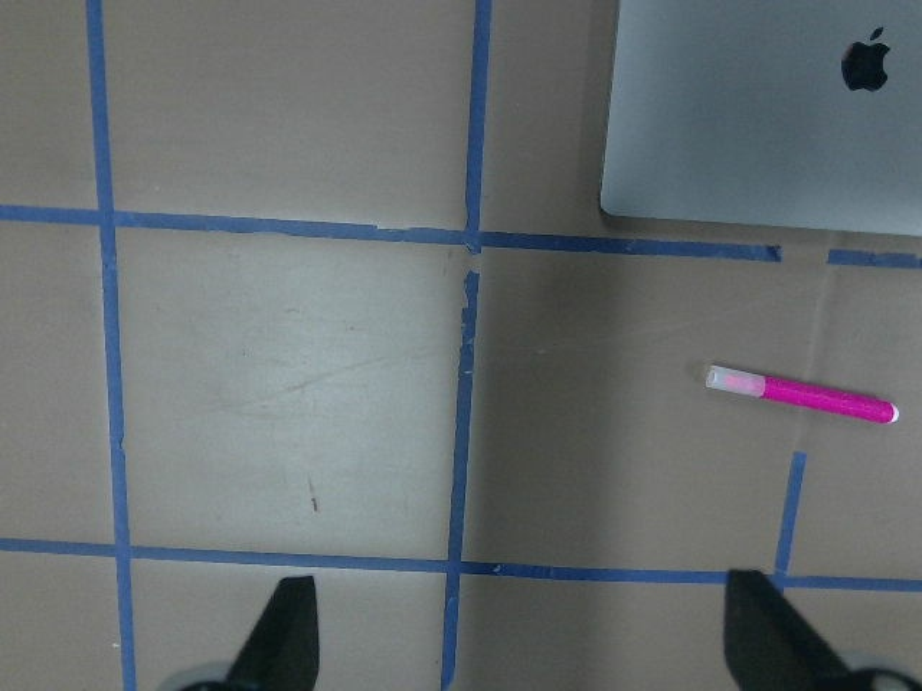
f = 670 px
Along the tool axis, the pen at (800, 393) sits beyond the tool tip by 11.6 inches.
